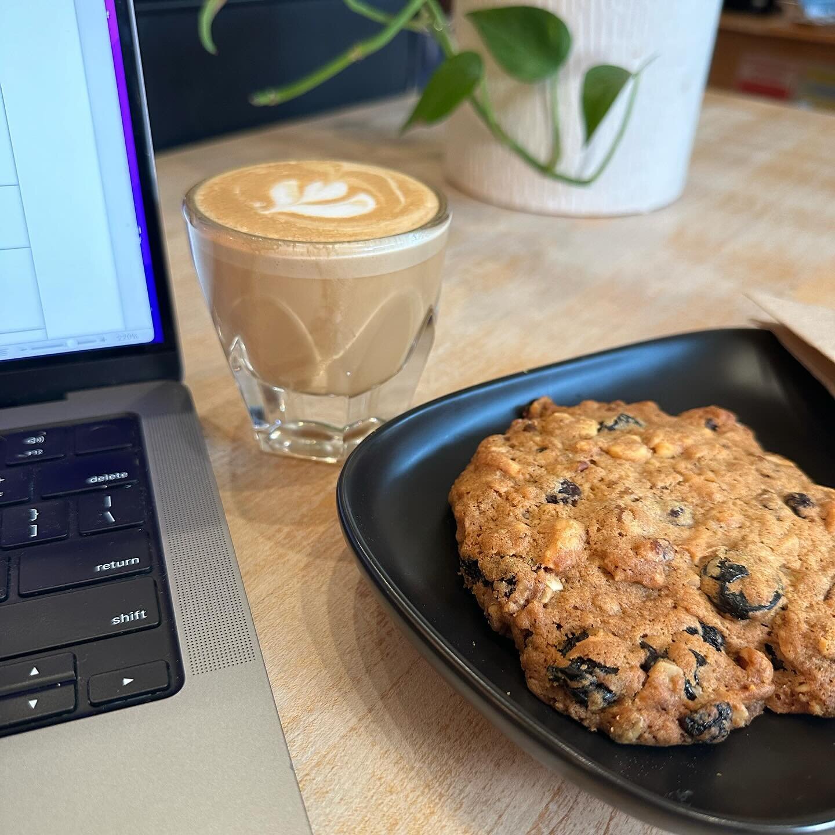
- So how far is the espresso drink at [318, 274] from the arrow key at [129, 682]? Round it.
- roughly 4 inches
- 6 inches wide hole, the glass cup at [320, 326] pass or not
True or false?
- true
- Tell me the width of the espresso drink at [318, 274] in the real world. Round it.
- roughly 3 inches
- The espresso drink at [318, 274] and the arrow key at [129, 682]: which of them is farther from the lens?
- the espresso drink
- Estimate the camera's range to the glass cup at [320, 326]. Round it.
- roughly 12 inches
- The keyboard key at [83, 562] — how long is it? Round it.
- roughly 1 inch
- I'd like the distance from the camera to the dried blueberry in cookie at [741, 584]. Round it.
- roughly 10 inches
